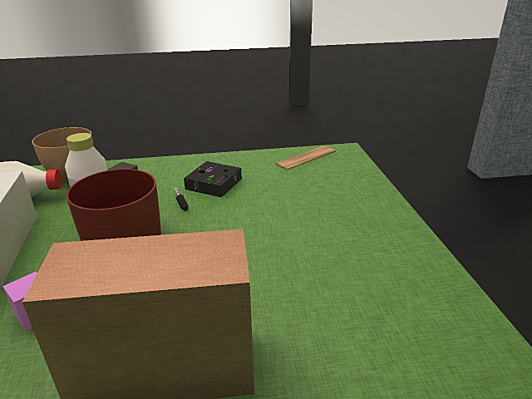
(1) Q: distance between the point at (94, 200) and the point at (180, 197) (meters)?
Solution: 0.124 m.
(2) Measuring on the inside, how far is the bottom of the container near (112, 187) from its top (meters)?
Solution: 0.074 m.
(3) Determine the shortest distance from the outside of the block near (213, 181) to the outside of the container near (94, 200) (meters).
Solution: 0.104 m.
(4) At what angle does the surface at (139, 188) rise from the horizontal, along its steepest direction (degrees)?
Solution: 88°.
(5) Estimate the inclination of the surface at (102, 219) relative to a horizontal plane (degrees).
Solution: 89°.
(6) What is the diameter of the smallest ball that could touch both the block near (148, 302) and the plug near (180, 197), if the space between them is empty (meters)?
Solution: 0.237 m.
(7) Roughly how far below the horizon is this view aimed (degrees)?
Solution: 30°.
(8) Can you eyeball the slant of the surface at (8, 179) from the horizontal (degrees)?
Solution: 1°.
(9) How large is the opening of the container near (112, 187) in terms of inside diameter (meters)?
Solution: 0.099 m.
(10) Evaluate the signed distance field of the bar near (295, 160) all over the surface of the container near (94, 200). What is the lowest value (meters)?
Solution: 0.253 m.
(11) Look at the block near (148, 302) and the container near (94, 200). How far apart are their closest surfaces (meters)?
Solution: 0.120 m.
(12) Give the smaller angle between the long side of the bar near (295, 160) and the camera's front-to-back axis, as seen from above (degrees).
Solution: 52°.
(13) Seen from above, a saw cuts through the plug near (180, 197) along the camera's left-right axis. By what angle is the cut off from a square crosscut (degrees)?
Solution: 23°.
